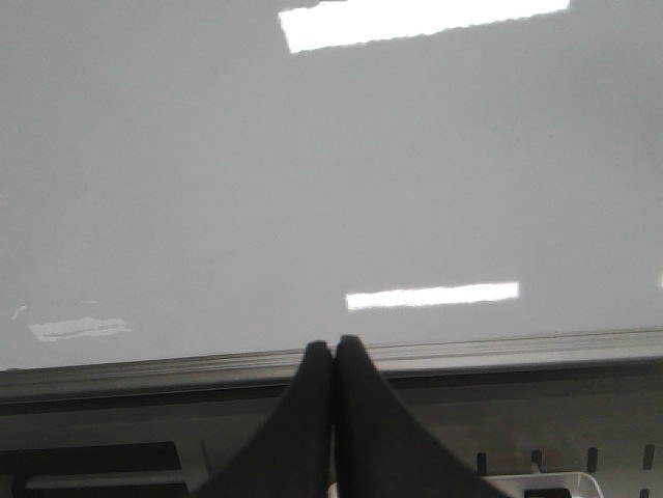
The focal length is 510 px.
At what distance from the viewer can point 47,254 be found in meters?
0.364

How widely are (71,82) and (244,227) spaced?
18.0 centimetres

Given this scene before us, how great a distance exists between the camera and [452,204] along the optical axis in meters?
0.331

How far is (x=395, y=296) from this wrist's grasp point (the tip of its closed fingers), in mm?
212

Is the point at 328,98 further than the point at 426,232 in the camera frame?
Yes

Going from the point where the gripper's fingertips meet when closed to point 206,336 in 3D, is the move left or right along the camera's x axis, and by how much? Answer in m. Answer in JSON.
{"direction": "left", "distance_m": 0.086}

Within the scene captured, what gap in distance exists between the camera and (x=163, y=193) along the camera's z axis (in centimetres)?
36.0

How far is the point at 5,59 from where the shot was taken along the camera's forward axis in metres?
0.400

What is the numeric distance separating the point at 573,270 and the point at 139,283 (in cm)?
28.4

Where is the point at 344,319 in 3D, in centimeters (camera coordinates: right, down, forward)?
(0.6, 5.2, 32.7)

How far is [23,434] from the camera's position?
0.377 metres

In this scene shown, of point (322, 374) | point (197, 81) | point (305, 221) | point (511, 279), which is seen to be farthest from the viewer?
point (197, 81)

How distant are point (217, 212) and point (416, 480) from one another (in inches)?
12.05

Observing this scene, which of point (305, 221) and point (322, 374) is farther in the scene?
point (305, 221)

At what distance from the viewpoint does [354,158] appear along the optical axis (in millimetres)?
345

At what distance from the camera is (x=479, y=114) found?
1.112ft

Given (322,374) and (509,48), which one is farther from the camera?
(509,48)

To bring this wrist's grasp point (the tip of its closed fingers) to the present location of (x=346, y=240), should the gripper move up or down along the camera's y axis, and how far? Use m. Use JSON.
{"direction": "up", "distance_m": 0.030}

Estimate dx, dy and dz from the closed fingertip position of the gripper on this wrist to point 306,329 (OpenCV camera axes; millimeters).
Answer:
(-20, 27, 212)

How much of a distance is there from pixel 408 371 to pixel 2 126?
0.351m

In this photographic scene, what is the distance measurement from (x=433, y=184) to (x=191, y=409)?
22.2 cm

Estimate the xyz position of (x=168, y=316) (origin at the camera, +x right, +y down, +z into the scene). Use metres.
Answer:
(-0.113, 0.053, 0.343)

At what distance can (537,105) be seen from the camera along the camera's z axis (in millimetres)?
335

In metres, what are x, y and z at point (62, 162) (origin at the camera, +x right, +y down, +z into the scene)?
(-0.201, -0.056, 0.376)

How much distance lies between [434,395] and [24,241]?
1.007ft

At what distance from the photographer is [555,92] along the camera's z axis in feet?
1.099

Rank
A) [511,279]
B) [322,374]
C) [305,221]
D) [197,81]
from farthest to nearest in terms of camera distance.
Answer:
[197,81], [305,221], [511,279], [322,374]
